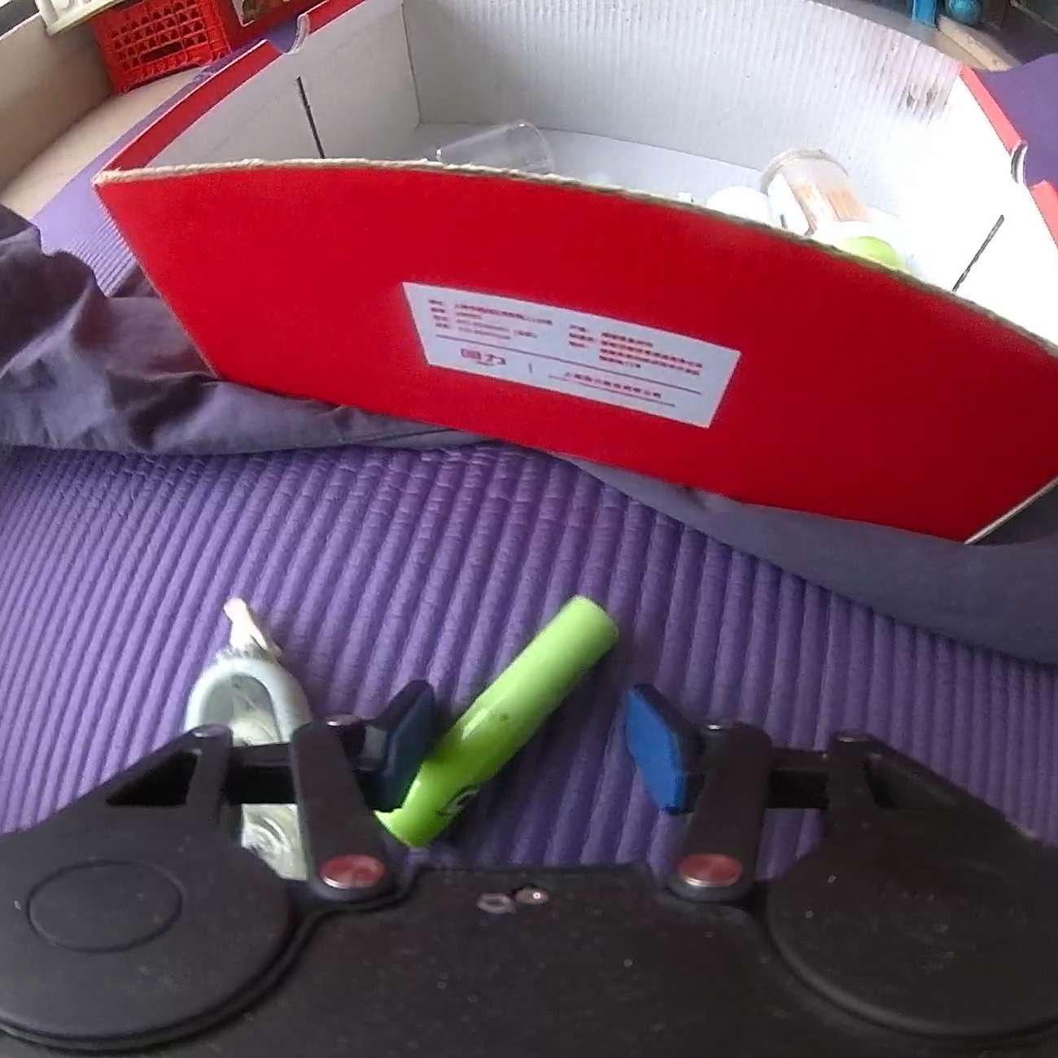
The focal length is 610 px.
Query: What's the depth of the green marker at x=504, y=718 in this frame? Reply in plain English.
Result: The camera is separated from the green marker at x=504, y=718 by 14.7 cm.
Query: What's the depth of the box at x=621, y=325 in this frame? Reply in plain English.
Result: The camera is separated from the box at x=621, y=325 by 12.6 cm.
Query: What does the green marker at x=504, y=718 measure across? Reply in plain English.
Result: The physical width of the green marker at x=504, y=718 comes out to 1.6 cm.
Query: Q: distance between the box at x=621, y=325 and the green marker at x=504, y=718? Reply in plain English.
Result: The distance of the box at x=621, y=325 from the green marker at x=504, y=718 is about 9.7 cm.
